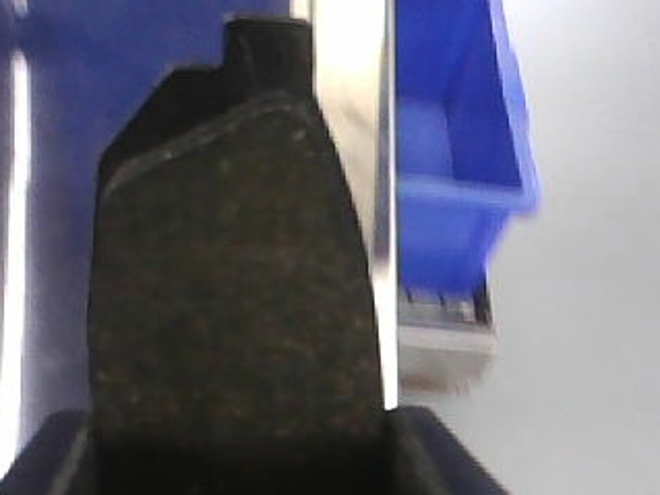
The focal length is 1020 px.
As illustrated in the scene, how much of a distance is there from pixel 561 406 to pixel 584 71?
684 mm

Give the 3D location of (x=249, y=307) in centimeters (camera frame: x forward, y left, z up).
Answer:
(11.5, 0.9, -0.7)

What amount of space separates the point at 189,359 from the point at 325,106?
0.368 m

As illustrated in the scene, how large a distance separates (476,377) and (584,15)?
0.982 meters

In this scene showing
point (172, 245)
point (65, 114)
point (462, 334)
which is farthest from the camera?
point (462, 334)

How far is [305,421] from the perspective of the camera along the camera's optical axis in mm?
116

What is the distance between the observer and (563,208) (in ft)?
5.284

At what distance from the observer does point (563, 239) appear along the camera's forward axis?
5.147ft

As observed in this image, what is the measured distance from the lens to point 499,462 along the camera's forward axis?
1332mm

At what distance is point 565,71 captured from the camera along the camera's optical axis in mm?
1818

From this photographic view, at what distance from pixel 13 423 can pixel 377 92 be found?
0.227 metres

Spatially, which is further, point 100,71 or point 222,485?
point 100,71

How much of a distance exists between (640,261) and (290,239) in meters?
1.505

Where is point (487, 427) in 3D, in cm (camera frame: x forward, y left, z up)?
(136.7, -20.3, -23.6)

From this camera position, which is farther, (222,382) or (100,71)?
(100,71)

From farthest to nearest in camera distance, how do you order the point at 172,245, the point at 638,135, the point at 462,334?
the point at 638,135
the point at 462,334
the point at 172,245

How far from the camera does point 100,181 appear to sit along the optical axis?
0.401 ft

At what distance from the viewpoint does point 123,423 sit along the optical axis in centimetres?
11.4

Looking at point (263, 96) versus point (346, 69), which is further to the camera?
point (346, 69)

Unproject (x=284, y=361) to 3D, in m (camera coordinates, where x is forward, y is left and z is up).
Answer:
(0.115, 0.005, -0.013)

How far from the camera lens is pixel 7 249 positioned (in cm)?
41.1

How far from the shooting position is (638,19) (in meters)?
1.908

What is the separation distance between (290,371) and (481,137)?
116.6 centimetres
